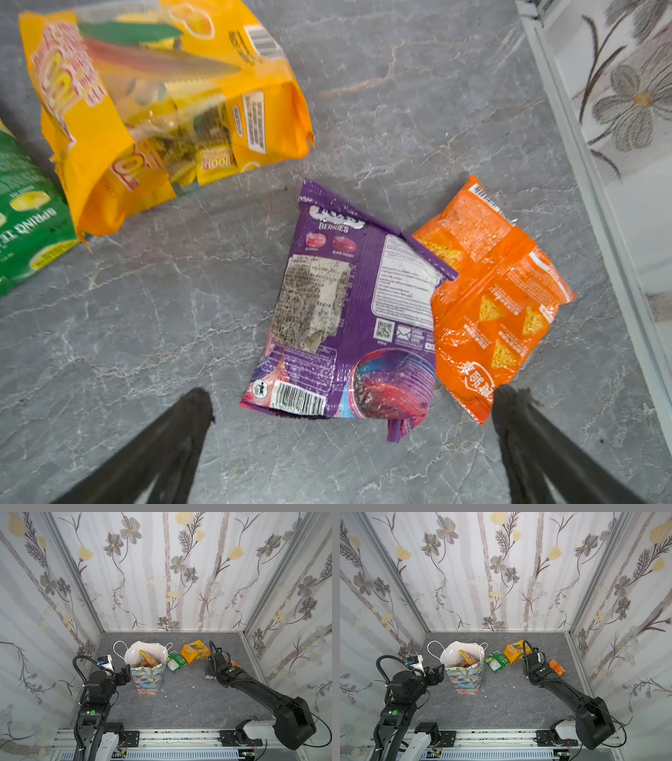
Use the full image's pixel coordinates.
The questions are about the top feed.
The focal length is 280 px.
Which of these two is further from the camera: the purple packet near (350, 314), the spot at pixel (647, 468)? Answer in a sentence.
Comparing how far the purple packet near (350, 314) and the spot at pixel (647, 468) are from the camera, the farther is the spot at pixel (647, 468).

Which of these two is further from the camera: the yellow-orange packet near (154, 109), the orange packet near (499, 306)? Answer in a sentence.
Comparing how far the yellow-orange packet near (154, 109) and the orange packet near (499, 306) are from the camera, the farther is the orange packet.

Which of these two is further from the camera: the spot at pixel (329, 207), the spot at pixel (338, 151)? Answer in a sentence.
Comparing how far the spot at pixel (329, 207) and the spot at pixel (338, 151) are from the camera, the farther is the spot at pixel (338, 151).

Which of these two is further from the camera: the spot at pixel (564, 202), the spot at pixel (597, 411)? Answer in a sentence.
Comparing how far the spot at pixel (564, 202) and the spot at pixel (597, 411) are from the camera, the farther is the spot at pixel (564, 202).

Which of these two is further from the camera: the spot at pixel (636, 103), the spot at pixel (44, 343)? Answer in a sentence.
Comparing how far the spot at pixel (636, 103) and the spot at pixel (44, 343) are from the camera, the farther is the spot at pixel (636, 103).

